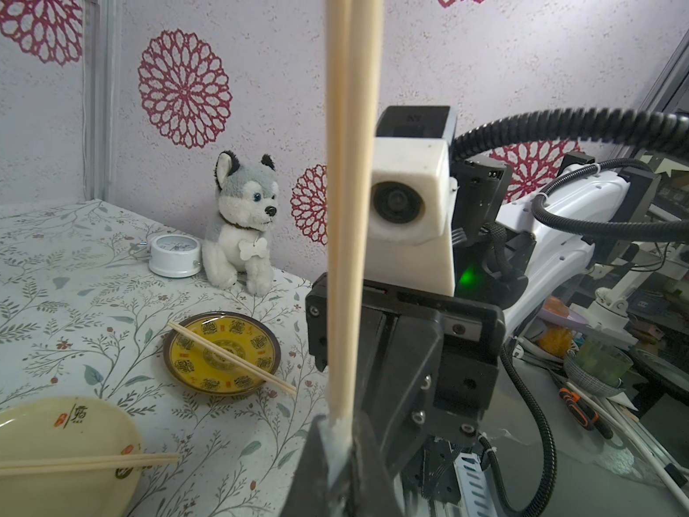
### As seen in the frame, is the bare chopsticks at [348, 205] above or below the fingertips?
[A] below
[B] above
B

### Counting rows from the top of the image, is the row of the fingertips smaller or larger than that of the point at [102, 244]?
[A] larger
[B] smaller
A

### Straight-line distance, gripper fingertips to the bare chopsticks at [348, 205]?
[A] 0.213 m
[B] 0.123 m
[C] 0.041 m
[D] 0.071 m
D

